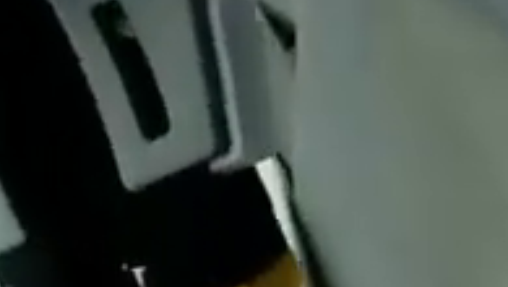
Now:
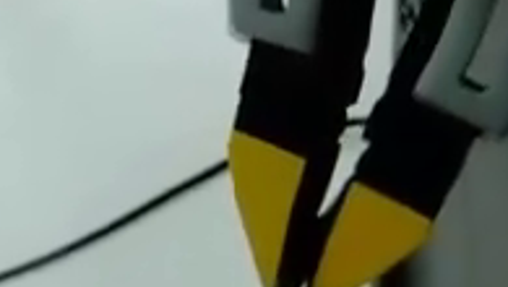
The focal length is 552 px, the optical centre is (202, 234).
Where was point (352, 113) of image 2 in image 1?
hidden
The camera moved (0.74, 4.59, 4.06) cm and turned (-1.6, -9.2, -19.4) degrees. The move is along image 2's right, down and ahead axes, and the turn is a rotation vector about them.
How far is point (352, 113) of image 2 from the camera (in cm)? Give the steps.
Same point in image 1: hidden, so can't triangulate
Depth ≈ 36.4 cm
